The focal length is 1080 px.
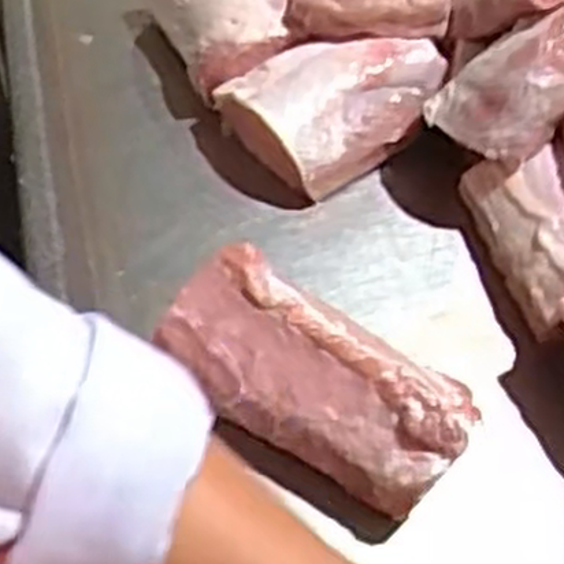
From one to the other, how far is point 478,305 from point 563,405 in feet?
0.319

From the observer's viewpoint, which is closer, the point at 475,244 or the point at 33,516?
the point at 33,516

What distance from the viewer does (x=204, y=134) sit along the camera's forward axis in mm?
895

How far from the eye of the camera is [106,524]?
32.3 cm

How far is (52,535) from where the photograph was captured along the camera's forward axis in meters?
0.324

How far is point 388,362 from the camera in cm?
66.0

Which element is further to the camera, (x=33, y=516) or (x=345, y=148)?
(x=345, y=148)

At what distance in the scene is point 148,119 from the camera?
3.014ft

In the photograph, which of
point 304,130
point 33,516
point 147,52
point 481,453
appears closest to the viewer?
point 33,516

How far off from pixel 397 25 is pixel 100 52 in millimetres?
284

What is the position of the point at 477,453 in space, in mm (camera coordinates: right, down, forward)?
(129, 113, 730)

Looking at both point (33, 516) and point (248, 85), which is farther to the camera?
point (248, 85)

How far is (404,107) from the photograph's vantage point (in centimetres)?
87.0

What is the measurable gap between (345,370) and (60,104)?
0.410 meters

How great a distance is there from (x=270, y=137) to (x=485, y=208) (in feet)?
0.574

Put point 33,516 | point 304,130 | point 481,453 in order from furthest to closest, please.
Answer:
point 304,130 > point 481,453 > point 33,516

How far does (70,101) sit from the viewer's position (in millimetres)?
942

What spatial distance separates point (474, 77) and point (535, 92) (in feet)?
0.172

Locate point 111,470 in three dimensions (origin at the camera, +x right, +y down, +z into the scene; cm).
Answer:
(-5.1, 5.5, 32.7)

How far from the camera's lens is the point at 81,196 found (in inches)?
34.35

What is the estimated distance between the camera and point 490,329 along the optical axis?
0.775 meters

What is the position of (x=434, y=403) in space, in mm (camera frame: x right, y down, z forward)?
(89, 70, 645)

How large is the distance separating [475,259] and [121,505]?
545 millimetres
